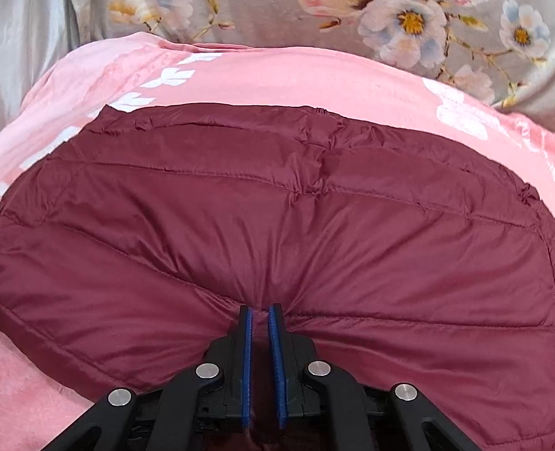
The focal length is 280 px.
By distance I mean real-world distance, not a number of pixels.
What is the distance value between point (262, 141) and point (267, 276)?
4.10 inches

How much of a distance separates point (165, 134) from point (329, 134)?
0.125 m

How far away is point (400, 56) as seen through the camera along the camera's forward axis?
1.809 ft

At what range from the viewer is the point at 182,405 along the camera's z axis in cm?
5.7

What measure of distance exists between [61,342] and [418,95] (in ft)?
2.036

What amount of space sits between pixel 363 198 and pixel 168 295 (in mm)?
107

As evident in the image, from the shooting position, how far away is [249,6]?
0.524 metres

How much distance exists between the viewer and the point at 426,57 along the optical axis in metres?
0.531

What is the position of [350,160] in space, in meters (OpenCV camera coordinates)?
(0.046, -0.041, 0.171)

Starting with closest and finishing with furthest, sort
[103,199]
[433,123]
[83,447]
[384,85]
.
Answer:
[83,447] < [103,199] < [433,123] < [384,85]

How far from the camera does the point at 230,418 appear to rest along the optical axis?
5.9cm

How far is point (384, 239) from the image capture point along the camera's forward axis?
126 millimetres

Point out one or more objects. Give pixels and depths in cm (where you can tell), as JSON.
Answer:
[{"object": "grey floral sheet", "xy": [390, 0]}, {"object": "maroon quilted jacket", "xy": [299, 232], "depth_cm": 13.3}]

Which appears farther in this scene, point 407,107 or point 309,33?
point 309,33

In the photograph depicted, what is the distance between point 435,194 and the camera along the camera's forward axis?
15.1cm

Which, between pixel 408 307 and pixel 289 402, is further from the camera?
pixel 408 307

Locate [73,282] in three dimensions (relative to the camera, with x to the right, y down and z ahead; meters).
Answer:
(-0.099, 0.026, 0.110)

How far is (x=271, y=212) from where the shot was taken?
142 mm
